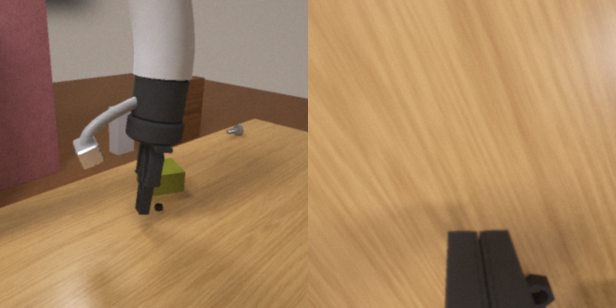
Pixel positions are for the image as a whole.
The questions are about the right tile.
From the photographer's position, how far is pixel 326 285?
0.452 feet

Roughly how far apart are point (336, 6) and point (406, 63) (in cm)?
2.9

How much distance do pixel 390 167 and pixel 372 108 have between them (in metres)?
0.024

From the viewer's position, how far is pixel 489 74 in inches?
4.21

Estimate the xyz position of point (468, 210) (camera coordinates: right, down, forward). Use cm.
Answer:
(0.2, 2.3, 12.5)

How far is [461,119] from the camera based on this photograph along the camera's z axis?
0.112 meters

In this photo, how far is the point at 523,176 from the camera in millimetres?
121

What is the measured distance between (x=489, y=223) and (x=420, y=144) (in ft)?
0.146

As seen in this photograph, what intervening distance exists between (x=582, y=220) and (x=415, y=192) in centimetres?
7.0

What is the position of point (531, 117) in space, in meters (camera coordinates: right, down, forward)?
(0.025, -0.013, 0.113)

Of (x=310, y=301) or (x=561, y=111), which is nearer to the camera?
(x=561, y=111)

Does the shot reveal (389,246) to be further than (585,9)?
Yes

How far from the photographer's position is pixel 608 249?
134 millimetres

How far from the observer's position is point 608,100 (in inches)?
4.38

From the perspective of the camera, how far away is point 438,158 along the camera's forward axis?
0.385ft

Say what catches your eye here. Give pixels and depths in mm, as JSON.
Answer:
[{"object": "nut", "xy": [540, 295], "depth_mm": 138}]

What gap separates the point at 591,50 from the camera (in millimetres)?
105
